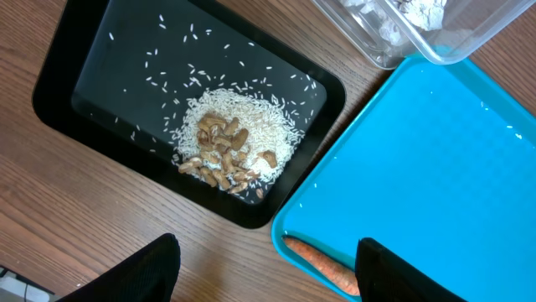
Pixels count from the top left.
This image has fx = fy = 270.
Along the direction of approach, how far does the carrot lie ahead of the tips?
16.4 centimeters.
Along the direction of approach, how far does the black tray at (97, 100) lie ahead of the tips?
22.7 centimeters.
Do you need to move left to be aligned with the carrot? (Y/N)
N.
Lateral shift needed to align the end effector with the black tray?
19.2 centimeters left.
